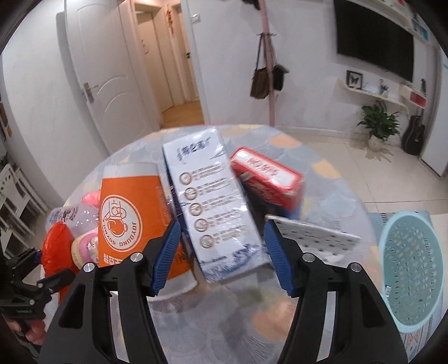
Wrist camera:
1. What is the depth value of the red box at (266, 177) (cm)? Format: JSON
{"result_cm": 11.8}
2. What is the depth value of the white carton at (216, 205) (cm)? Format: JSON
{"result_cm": 14.1}
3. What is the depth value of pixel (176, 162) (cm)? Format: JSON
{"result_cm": 15.1}
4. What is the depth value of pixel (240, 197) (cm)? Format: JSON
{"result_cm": 14.2}
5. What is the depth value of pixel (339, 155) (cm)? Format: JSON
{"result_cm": 131.7}
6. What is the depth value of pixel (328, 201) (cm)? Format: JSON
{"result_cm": 18.7}
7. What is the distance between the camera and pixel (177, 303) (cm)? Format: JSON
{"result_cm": 13.4}
